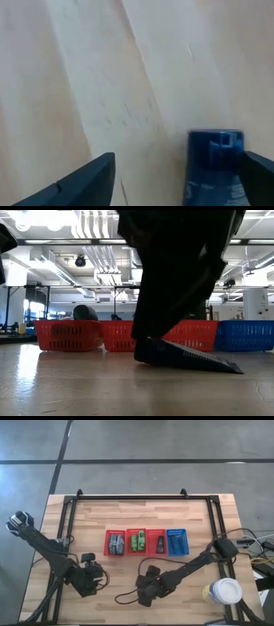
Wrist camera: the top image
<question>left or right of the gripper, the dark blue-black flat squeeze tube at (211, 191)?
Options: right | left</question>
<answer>right</answer>
